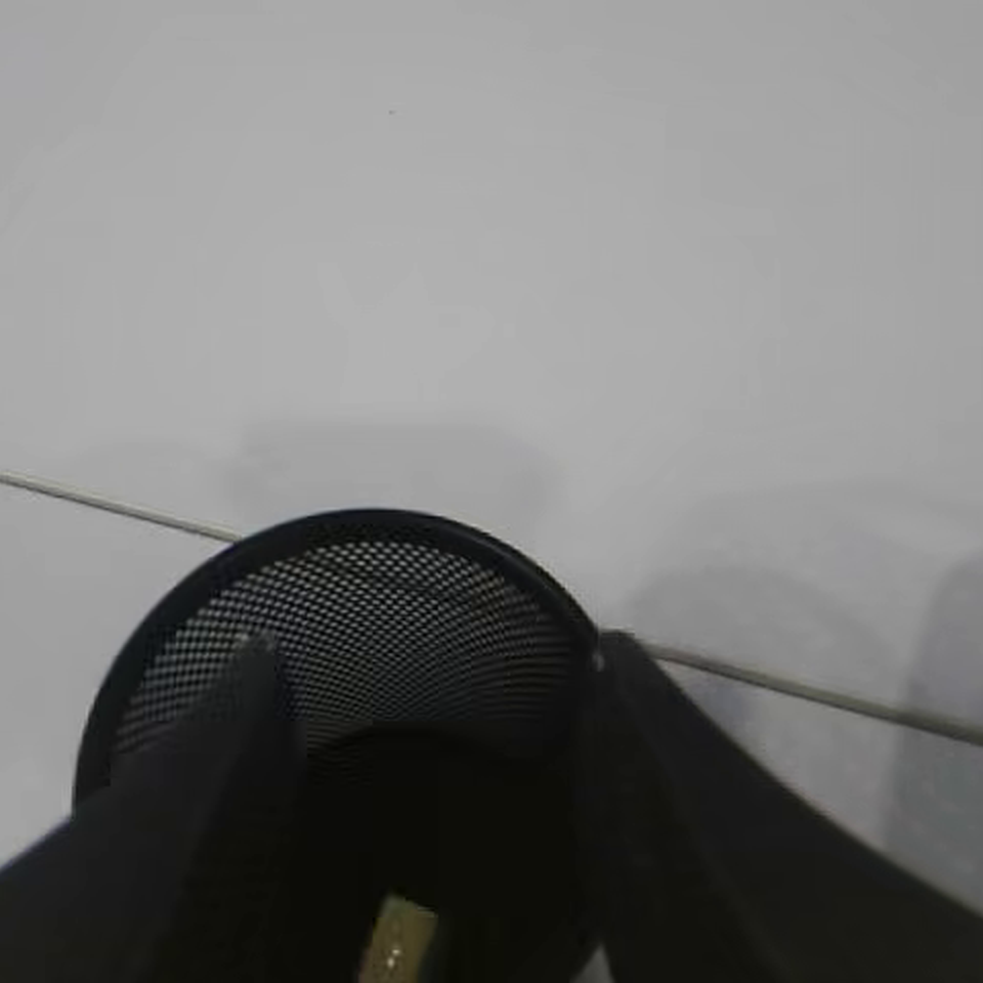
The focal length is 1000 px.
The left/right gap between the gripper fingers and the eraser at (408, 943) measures 0.004 m to the left.
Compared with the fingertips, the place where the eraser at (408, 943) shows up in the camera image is lower.
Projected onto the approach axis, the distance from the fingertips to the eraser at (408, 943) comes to 0.048 m.
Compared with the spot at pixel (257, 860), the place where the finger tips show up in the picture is higher.
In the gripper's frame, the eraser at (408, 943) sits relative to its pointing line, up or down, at 0.105 m down.
